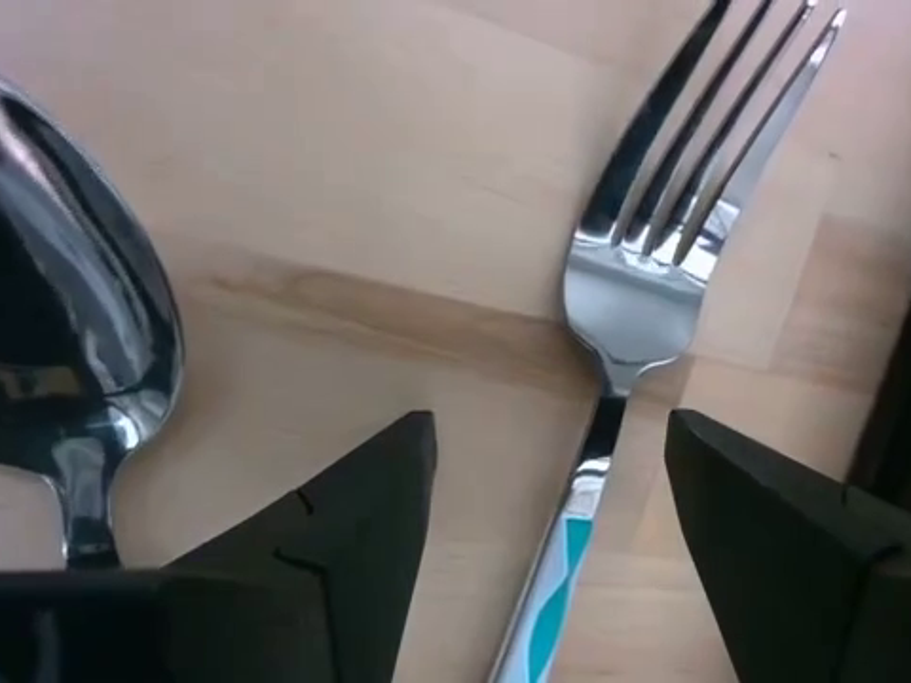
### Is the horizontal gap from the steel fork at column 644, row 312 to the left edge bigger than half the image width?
yes

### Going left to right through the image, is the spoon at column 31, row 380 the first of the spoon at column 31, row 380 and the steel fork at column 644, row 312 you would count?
yes

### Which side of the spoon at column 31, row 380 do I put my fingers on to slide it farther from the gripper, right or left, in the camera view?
right

